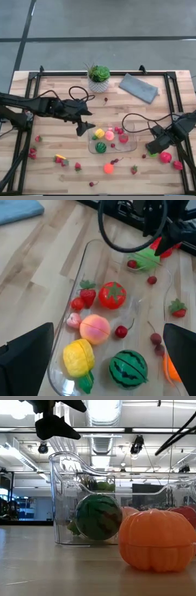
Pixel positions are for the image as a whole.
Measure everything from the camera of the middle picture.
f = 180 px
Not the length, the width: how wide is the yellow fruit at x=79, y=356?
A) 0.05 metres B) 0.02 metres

A) 0.05 metres

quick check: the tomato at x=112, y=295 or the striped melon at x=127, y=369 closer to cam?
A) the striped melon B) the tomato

A) the striped melon

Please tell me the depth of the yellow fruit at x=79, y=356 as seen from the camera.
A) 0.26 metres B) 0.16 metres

A) 0.26 metres

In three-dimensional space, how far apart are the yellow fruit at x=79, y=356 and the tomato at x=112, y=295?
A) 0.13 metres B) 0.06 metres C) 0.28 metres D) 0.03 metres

A) 0.13 metres

